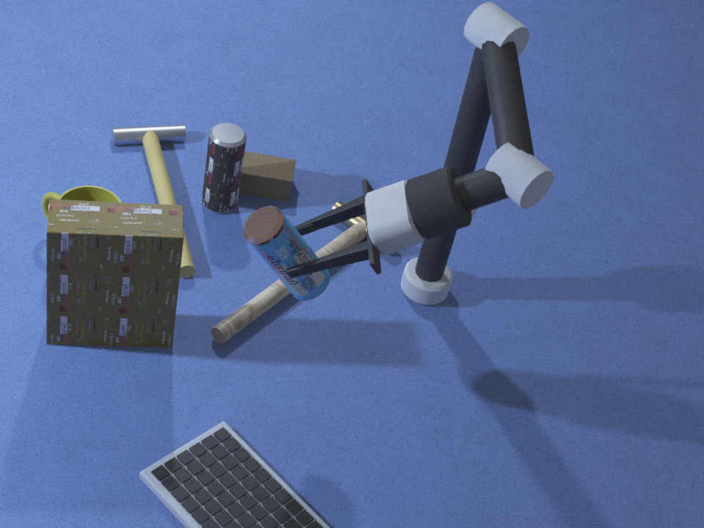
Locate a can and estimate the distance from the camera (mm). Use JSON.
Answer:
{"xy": [284, 251], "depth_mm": 1471}

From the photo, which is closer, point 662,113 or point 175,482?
point 175,482

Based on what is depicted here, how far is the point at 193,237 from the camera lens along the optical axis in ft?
5.958

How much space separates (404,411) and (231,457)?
249 mm

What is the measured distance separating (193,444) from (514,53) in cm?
60.8

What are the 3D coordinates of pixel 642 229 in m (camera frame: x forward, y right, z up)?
(1.999, 0.461, 0.054)

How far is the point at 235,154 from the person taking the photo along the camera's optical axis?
70.23 inches

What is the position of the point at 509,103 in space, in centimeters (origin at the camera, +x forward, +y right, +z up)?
(144.6, 18.0, 18.4)

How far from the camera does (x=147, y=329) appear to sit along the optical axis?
64.24 inches

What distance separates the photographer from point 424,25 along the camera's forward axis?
7.592ft

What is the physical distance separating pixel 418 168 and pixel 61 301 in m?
0.671

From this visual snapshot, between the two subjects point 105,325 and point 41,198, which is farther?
point 41,198

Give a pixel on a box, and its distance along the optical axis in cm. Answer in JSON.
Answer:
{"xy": [113, 273], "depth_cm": 155.2}

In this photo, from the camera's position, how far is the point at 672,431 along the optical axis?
170.5 centimetres

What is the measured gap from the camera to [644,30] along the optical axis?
2431 mm

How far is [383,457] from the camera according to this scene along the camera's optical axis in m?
1.592

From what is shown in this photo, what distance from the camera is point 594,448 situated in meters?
1.661

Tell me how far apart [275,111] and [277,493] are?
2.495 ft

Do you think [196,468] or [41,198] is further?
[41,198]
